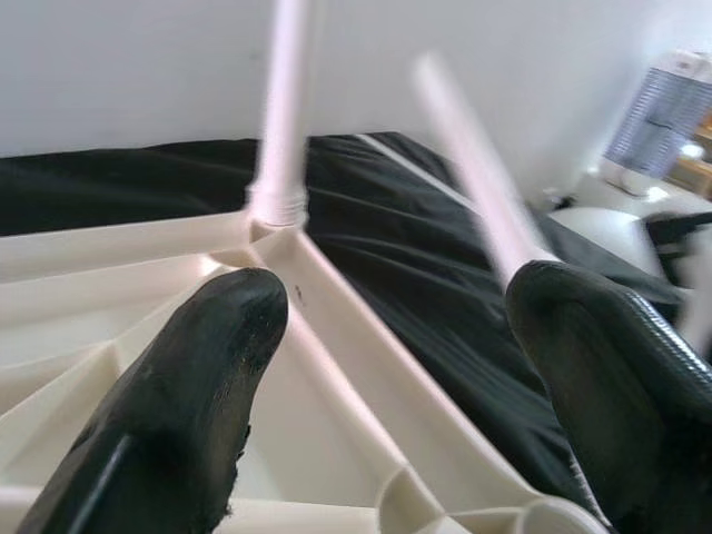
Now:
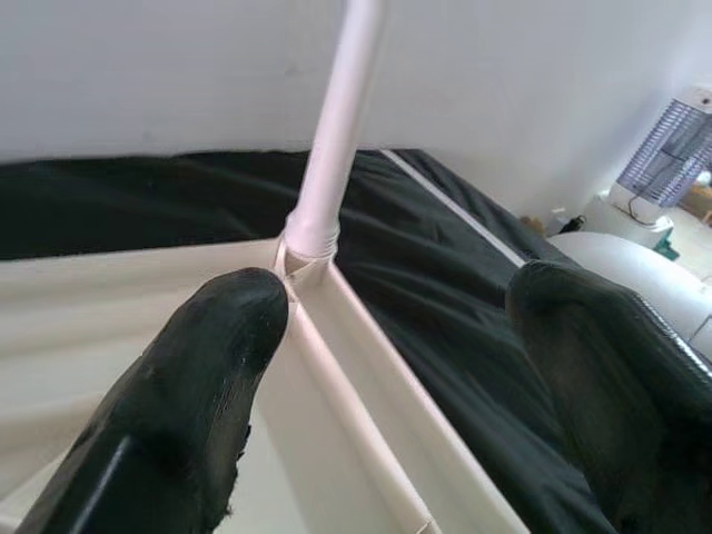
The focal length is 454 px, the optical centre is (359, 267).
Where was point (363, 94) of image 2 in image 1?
[310, 49]
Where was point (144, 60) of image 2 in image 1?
[96, 48]
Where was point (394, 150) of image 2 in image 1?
[369, 134]
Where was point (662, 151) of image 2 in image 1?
[646, 121]
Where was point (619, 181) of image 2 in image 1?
[606, 156]
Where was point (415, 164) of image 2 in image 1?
[392, 144]
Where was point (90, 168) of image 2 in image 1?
[52, 163]
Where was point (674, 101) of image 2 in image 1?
[653, 70]
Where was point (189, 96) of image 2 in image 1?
[148, 84]
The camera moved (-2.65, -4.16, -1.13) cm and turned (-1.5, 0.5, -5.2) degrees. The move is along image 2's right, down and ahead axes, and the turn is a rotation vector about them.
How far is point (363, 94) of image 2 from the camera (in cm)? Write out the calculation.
Match in image 1: (310, 49)
Lens distortion: small
Corrected for the turn = (310, 49) rotated by (1.5, -0.5, 5.2) degrees = (326, 30)
Shift in y = 30 − 94 = -64 px
Pixels from centre = 30 − 267 = -237 px
Depth = (focal length × move down − pixels from centre × move ahead) ÷ shift = (454 × (-4.16) − (-237) × (-1.13)) ÷ (-64) = (-1888.64 − 267.81) ÷ (-64) = -2156.45 ÷ (-64) = 33.7 cm
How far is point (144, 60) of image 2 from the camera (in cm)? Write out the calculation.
Match in image 1: (96, 48)
Lens distortion: small
Corrected for the turn = (96, 48) rotated by (1.5, -0.5, 5.2) degrees = (109, 8)
Shift in y = 8 − 60 = -52 px
Pixels from centre = 8 − 267 = -259 px
Depth = (focal length × move down − pixels from centre × move ahead) ÷ shift = (454 × (-4.16) − (-259) × (-1.13)) ÷ (-52) = (-1888.64 − 292.67) ÷ (-52) = -2181.31 ÷ (-52) = 41.9 cm
